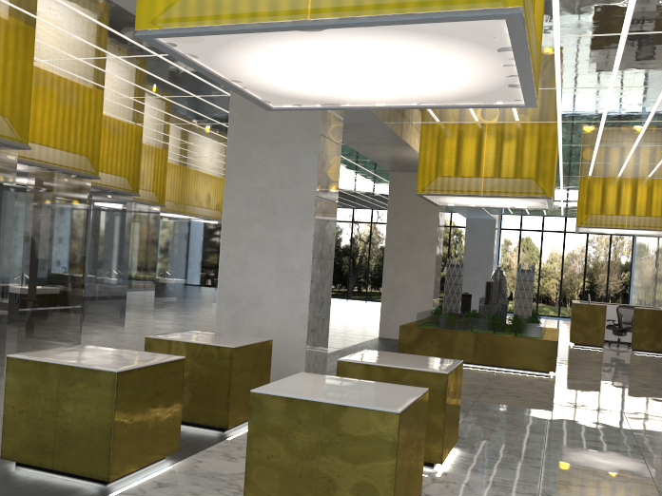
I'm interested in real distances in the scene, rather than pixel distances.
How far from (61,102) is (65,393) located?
1054 cm

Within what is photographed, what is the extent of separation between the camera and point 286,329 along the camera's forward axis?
1331 centimetres

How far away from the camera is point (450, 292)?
2311cm

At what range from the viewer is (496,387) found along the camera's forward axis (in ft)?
57.1

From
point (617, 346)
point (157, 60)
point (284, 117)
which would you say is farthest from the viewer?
point (617, 346)

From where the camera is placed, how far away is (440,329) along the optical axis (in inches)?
830

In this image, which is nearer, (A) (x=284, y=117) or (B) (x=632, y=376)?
(A) (x=284, y=117)

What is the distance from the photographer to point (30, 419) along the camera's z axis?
7603mm

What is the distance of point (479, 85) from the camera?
8428 mm

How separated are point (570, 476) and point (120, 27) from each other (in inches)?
362

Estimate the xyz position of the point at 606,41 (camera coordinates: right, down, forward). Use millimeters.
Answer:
(4026, -3085, 13150)

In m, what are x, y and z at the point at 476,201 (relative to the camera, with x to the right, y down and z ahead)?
(3.67, -1.19, 22.21)

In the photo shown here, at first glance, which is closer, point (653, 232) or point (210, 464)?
point (210, 464)

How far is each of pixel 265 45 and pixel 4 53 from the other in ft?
23.2

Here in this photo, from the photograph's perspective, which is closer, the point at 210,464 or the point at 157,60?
the point at 210,464

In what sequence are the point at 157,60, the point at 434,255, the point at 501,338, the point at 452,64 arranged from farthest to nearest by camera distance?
the point at 434,255, the point at 501,338, the point at 157,60, the point at 452,64

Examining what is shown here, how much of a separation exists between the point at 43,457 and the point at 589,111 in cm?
1462

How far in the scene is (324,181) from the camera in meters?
13.7

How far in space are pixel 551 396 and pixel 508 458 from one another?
6360 mm

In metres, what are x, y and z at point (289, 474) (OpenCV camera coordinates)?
(-0.37, 1.93, 6.91)

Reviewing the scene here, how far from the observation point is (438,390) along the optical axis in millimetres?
9613

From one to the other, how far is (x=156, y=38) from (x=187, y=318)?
71.3 ft

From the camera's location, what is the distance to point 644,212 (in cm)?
2987
